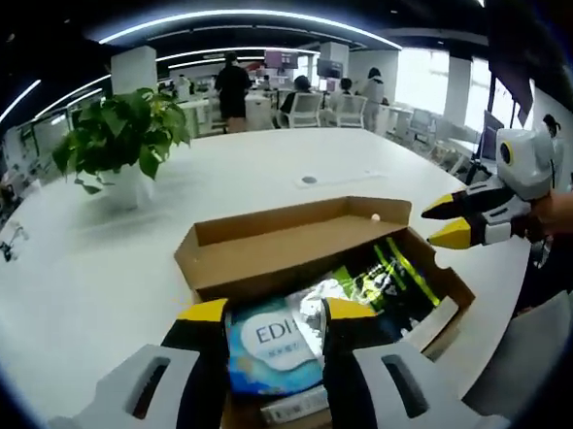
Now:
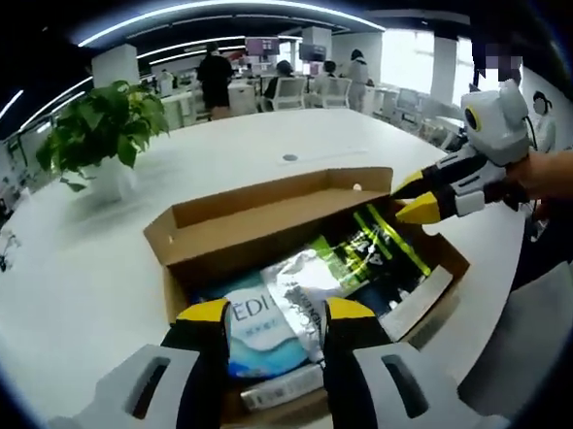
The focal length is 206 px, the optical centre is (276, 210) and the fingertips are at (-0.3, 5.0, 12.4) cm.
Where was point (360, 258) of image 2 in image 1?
[377, 289]
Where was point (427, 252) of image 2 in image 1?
[438, 285]
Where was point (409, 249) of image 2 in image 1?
[421, 281]
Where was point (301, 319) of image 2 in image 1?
[319, 342]
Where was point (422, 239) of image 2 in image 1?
[434, 272]
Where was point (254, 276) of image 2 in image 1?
[279, 301]
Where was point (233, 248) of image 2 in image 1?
[263, 276]
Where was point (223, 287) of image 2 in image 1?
[248, 310]
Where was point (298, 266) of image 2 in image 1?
[321, 294]
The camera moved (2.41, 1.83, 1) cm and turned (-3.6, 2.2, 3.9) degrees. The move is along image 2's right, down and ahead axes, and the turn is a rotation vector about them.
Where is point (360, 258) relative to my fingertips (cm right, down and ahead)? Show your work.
Match in image 1: (377, 289)
Lens distortion: too large to triangulate
Depth ~ 20.6 cm
Right of the camera ~ 9.2 cm
Down from the camera ~ 5.3 cm
From the fingertips = (right, down, depth) - fingertips = (9.2, 5.3, 20.6) - (-0.3, 5.0, 12.4) = (9.5, 0.3, 8.2) cm
Between the fingers? no
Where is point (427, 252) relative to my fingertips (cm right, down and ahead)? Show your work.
Match in image 1: (438, 285)
Lens distortion: too large to triangulate
Depth ~ 20.5 cm
Right of the camera ~ 19.2 cm
Down from the camera ~ 5.4 cm
From the fingertips = (right, down, depth) - fingertips = (19.2, 5.4, 20.5) - (-0.3, 5.0, 12.4) = (19.5, 0.4, 8.1) cm
Between the fingers? no
